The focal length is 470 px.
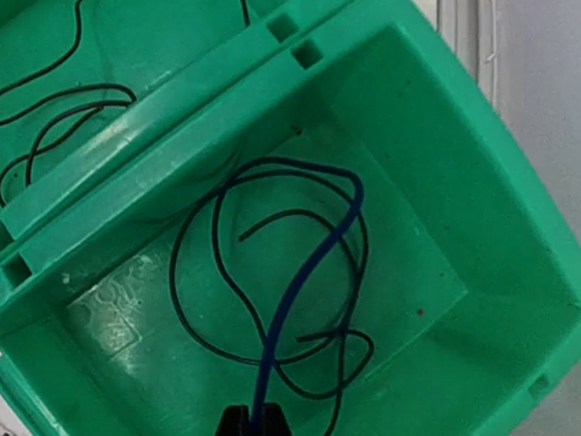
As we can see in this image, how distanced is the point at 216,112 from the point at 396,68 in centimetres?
5.5

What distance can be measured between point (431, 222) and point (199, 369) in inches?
4.28

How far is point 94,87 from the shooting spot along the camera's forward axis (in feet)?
0.592

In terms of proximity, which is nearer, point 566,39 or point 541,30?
point 566,39

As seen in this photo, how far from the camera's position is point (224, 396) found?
182 mm

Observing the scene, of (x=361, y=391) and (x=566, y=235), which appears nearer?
(x=566, y=235)

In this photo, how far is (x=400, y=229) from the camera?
19.3cm

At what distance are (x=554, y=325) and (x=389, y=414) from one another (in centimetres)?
6.3

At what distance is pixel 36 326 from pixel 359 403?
126 mm

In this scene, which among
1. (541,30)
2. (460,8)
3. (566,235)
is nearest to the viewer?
(566,235)

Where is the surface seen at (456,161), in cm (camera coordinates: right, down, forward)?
(5.0, -1.6, 13.5)

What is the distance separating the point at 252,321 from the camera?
185 millimetres

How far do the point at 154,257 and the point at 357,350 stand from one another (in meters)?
0.090

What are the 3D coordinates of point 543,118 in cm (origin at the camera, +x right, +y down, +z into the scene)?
(12.4, -4.6, 20.6)

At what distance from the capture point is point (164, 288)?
181 millimetres

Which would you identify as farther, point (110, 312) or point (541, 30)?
point (541, 30)

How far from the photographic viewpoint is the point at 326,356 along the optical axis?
0.612ft

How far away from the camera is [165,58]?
185 millimetres

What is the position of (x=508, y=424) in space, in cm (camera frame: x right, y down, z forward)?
(6.2, 5.8, 11.5)

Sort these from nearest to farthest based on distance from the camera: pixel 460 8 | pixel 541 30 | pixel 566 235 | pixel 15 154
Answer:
pixel 566 235, pixel 15 154, pixel 541 30, pixel 460 8

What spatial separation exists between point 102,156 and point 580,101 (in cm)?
18.8

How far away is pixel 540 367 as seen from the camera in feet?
0.384

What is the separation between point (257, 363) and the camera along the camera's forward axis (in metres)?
0.184
